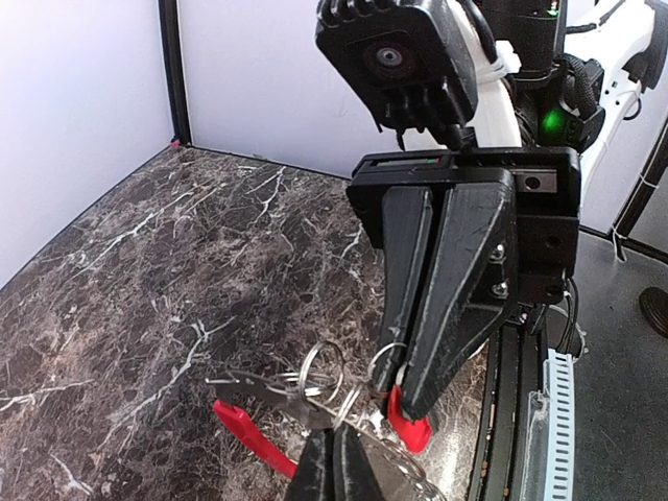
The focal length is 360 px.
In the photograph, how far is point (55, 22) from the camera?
0.387 metres

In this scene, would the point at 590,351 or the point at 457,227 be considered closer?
the point at 457,227

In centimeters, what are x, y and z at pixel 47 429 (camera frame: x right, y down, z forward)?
(-31.4, 20.0, 28.3)

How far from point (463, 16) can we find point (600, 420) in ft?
1.529

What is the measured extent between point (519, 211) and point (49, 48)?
67.7 cm

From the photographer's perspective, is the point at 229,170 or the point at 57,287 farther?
the point at 229,170

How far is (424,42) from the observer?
7.8 cm

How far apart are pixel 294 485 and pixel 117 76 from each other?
0.755m

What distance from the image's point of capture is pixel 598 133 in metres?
0.195

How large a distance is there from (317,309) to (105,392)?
10.90 inches

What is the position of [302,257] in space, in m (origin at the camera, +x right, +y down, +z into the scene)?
(-0.033, 0.007, 0.506)

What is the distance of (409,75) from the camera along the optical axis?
90 mm

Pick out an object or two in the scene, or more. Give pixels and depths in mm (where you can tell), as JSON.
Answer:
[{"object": "tiny red-headed key", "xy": [409, 428], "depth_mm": 108}, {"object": "curved red sleeve", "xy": [252, 439]}]

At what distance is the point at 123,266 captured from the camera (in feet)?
1.554

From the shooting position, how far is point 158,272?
1.541 feet

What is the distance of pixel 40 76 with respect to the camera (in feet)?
1.330

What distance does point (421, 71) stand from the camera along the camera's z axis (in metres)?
0.087

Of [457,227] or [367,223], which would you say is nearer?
[457,227]
